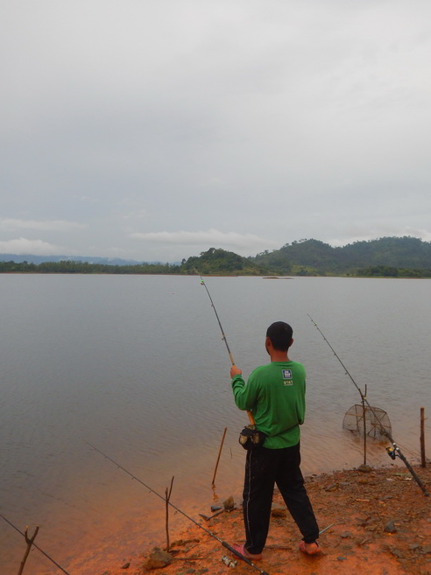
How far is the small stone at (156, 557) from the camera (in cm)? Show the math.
Endpoints: (145, 559), (172, 559)
True size ≈ 29.1 cm
Size in pixels = 172 - 145 = 27 px
Focal length ≈ 430 px
Distance = focal length * true size / size in pixels = 430 * 29.1 / 27 = 463.4 cm
